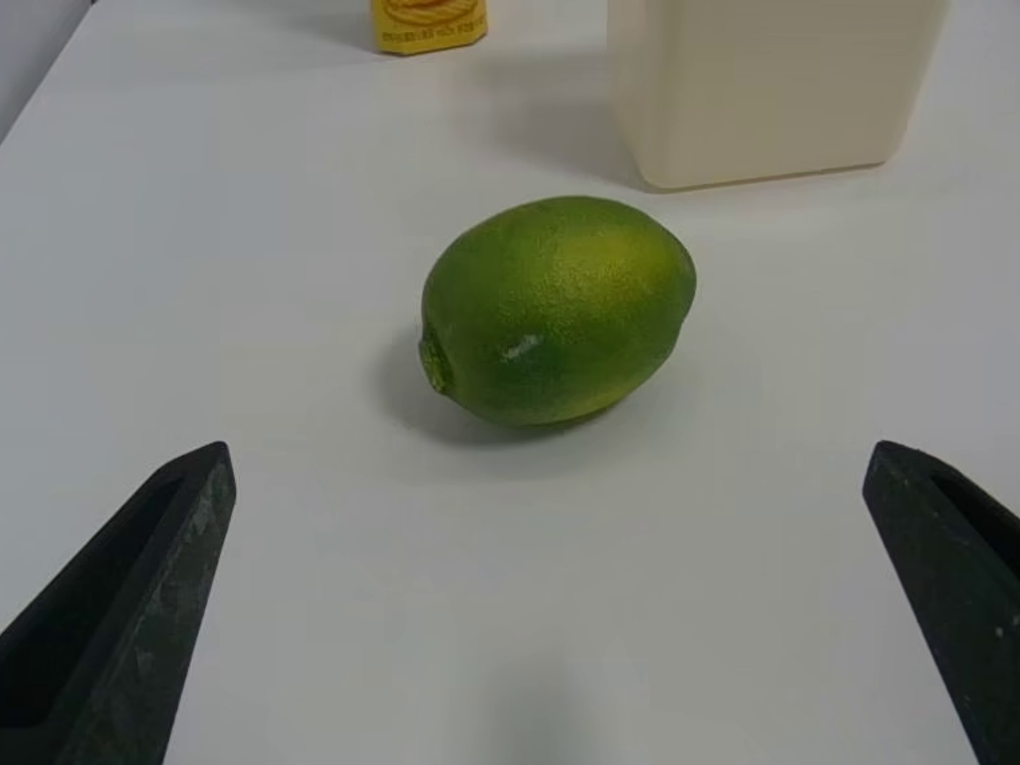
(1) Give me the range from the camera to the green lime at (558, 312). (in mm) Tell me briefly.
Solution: The distance between the lens and the green lime at (558, 312) is 252 millimetres.
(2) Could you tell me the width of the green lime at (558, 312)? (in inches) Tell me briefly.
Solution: Measured across, the green lime at (558, 312) comes to 3.2 inches.
